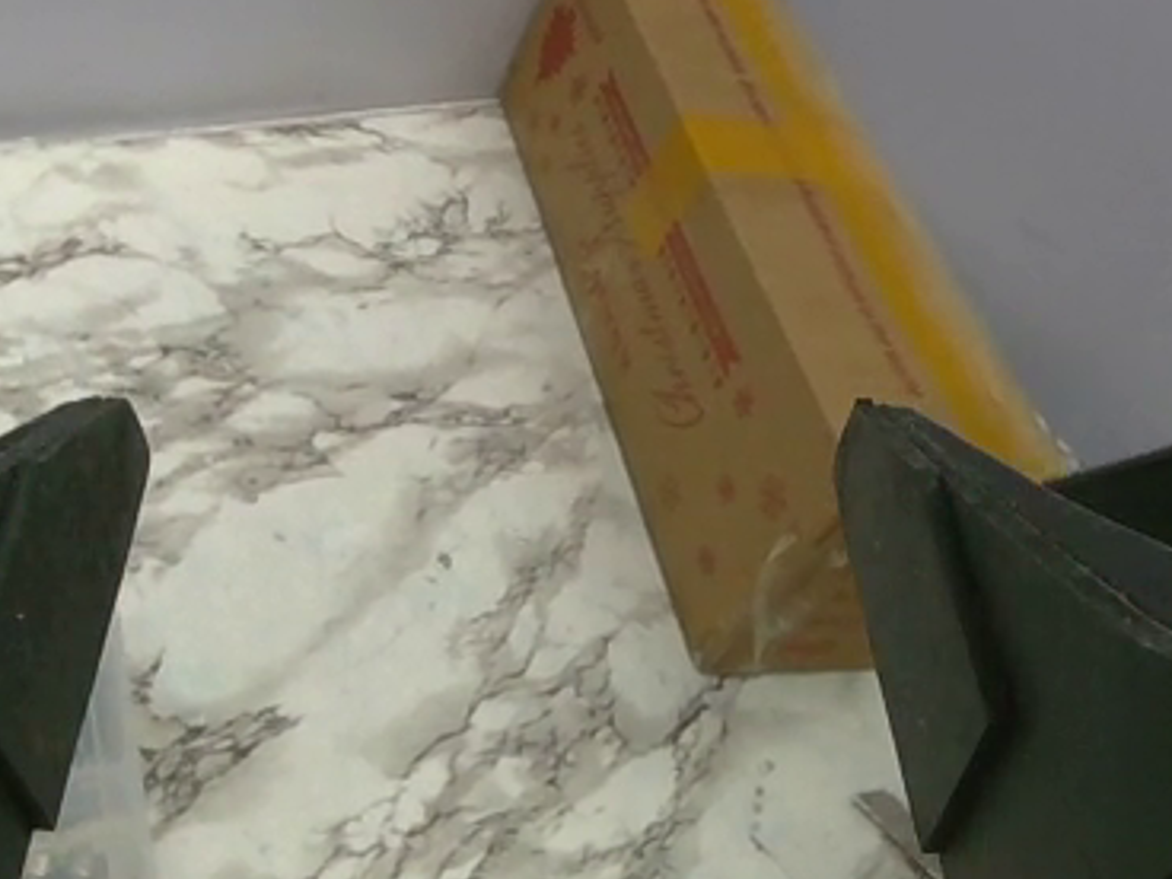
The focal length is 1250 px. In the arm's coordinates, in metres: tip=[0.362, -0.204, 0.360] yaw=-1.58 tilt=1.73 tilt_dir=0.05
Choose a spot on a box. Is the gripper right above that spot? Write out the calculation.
Box: pixel (740, 262)
Spot straight below the gripper: below the picture
Error right in the picture: about 0.189 m
Error up in the picture: about 0.341 m
Picture right, in the arm's axes = (cos(yaw), sin(yaw)) = (cos(-1.58), sin(-1.58)) = (-0.009, -1.000)
Picture up, in the arm's axes = (-sin(yaw), cos(yaw)) = (1.000, -0.009)
Move = error right * picture right + error up * picture up = 0.189 * (-0.009, -1.000) + 0.341 * (1.000, -0.009) = (0.339, -0.192) m
Target = tip + move = (0.362, -0.204) + (0.339, -0.192) = (0.701, -0.396) m
Distance to move = sqrt(0.339^2 + (-0.192)^2) = 0.390 m
Lined up (within 0.02 m)? 0.390 >= 0.02, so no
